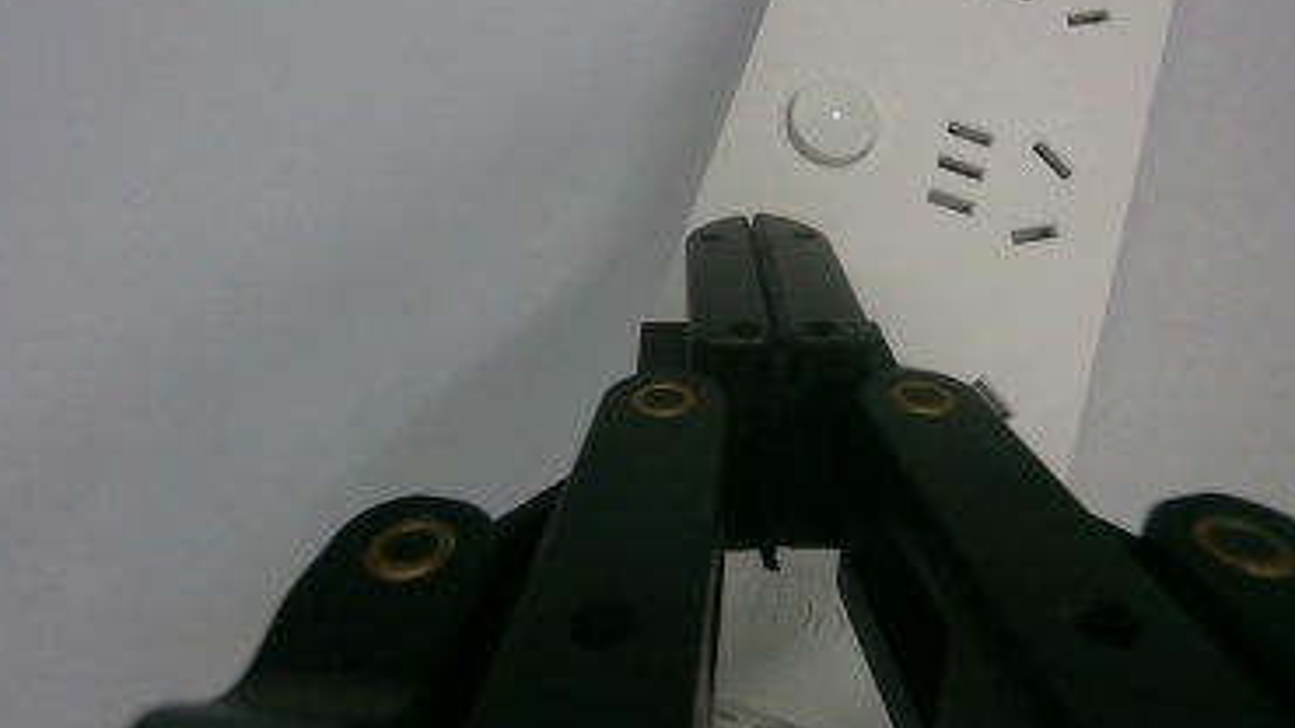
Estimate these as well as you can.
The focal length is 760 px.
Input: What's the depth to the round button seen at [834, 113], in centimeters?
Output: 12.6 cm
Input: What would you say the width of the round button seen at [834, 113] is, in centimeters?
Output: 1.5 cm
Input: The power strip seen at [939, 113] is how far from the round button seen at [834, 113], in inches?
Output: 0.7 in
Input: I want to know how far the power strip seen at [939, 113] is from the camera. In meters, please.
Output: 0.129 m
